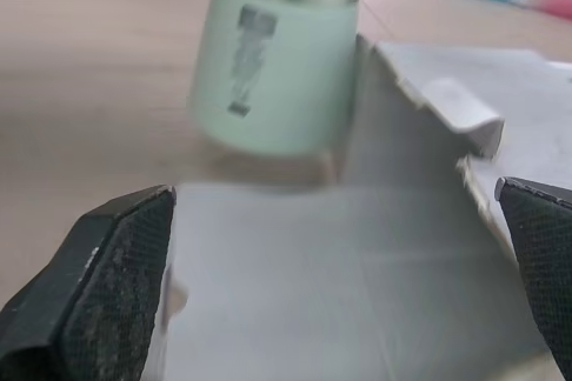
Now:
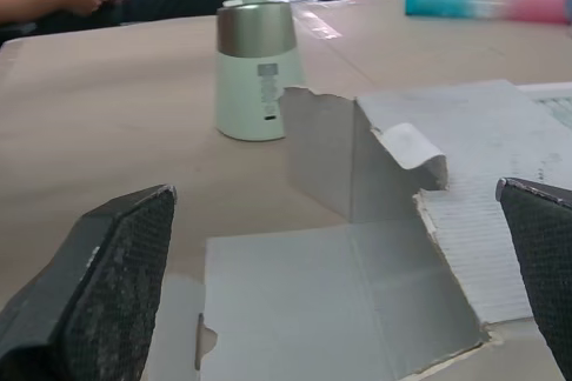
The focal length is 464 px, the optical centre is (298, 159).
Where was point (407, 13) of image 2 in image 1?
out of view
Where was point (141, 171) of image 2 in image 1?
[146, 77]
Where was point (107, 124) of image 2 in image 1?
[117, 24]
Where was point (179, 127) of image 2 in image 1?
[192, 43]
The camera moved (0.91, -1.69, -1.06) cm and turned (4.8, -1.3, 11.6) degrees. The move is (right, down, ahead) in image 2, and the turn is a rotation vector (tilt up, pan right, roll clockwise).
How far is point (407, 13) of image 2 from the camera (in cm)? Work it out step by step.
Same point in image 1: out of view, so can't triangulate
Depth by eye ≈ 63.6 cm
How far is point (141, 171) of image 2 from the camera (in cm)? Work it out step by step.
Same point in image 1: (146, 77)
Lens distortion: small
Without the rotation = (146, 77) rotated by (-4.8, 1.3, -11.6) degrees = (149, 147)
Disparity in y = 147 − 171 = -24 px
Pixels from centre = 147 − 159 = -12 px
Depth = (focal length × move down − pixels from centre × move ahead) / disparity = (464 × (-1.69) − (-12) × (-1.06)) / (-24) = (-784.16 − 12.72) / (-24) = -796.88 / (-24) = 33.2 cm
